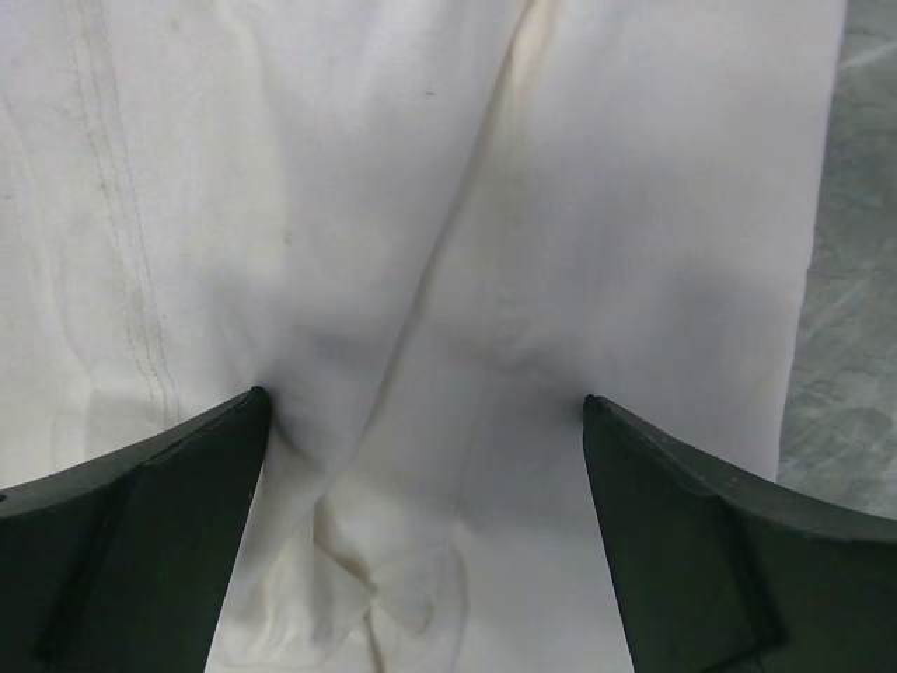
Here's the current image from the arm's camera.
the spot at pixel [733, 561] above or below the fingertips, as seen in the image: below
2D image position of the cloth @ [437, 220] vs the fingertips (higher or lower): higher
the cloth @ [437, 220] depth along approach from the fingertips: 0.03 meters
